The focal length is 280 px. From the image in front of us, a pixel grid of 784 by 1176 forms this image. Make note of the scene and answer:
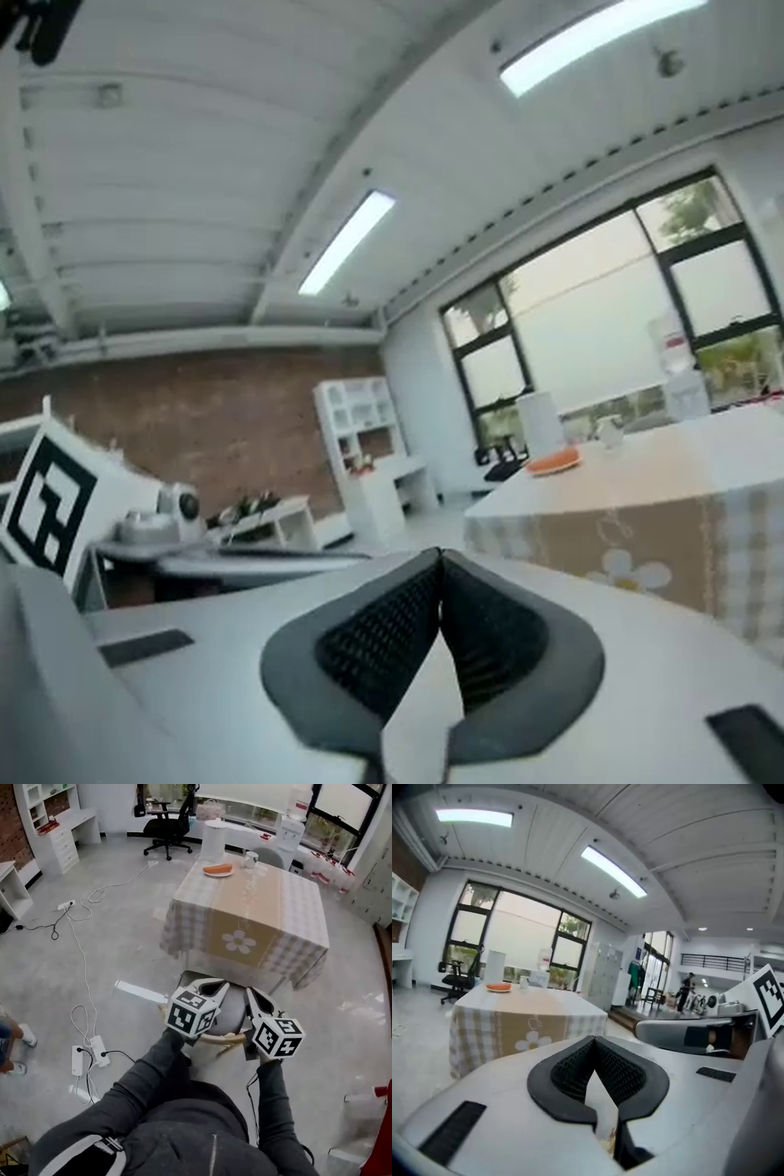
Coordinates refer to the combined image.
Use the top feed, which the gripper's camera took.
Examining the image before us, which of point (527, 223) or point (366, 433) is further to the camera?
point (366, 433)

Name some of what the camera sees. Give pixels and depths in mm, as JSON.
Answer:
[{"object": "table", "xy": [687, 507], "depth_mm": 273}]

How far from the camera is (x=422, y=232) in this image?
106.08 inches

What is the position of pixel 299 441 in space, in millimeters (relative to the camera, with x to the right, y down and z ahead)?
(-1119, 579, 3353)

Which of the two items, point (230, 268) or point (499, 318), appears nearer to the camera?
point (230, 268)

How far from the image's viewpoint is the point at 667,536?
0.959ft

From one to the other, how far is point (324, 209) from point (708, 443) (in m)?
2.696

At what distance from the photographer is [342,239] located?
2044mm

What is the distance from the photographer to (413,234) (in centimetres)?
270.4

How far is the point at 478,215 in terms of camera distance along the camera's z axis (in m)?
2.549

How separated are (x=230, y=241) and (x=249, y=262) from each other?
1.070ft

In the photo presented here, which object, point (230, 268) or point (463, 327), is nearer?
point (230, 268)

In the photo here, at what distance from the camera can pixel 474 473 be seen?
130.48 inches

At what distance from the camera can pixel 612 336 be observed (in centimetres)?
224.2

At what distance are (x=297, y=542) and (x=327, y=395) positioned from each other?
171.4cm

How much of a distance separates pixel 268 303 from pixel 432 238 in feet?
6.021

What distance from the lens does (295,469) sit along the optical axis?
3.217m

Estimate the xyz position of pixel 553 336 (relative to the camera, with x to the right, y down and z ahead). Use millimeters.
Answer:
(1737, -636, 2737)
